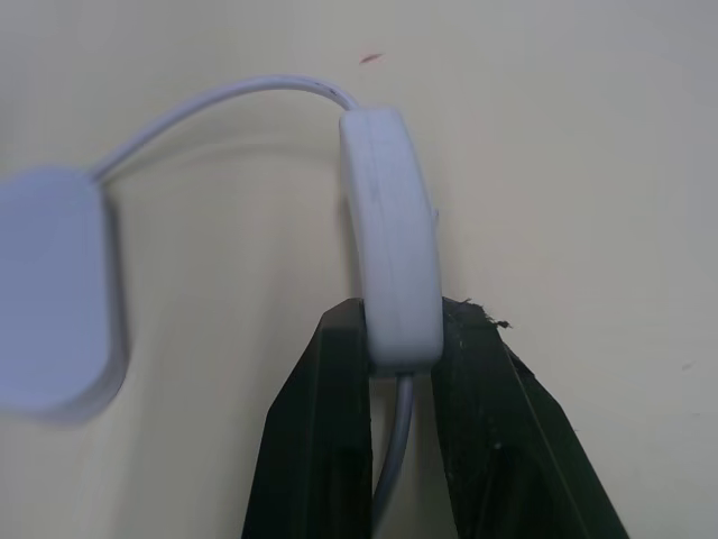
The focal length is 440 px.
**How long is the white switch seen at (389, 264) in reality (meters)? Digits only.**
0.052

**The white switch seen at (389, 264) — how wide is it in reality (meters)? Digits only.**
0.014

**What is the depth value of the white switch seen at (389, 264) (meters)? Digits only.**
0.077

